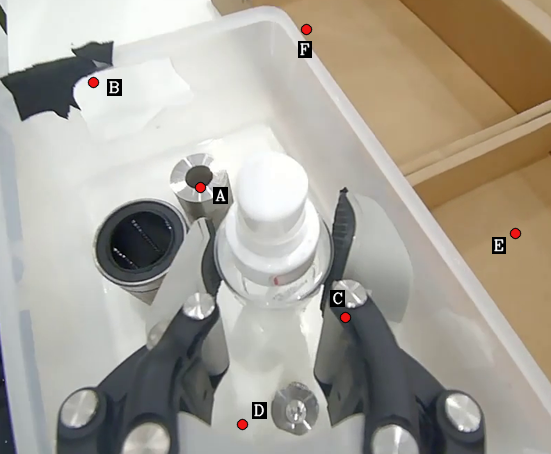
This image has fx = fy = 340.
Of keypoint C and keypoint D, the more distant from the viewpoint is keypoint D.
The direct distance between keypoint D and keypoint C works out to 6.3 inches.
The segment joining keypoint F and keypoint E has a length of 11.3 inches.
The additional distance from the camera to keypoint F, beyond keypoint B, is 5.6 inches.
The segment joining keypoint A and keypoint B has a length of 3.6 inches.
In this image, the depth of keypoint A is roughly 8.7 inches.
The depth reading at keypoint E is 10.0 inches.
